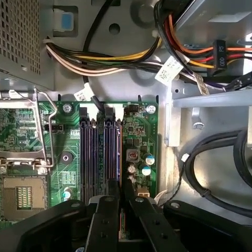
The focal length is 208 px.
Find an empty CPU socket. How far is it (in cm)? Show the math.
Position in the image: (20, 194)
Endpoints: (1, 198), (45, 198)
Size in pixels = 45 − 1 = 44 px
Real size ≈ 3.9 cm
Depth = focal length × real size ÷ size in pixels = 208 × 3.9 ÷ 44 = 18.4 cm
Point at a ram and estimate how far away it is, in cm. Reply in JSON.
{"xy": [119, 149], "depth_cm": 16.1}
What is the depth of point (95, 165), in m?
0.167
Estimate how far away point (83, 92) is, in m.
0.183
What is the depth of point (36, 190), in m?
0.184
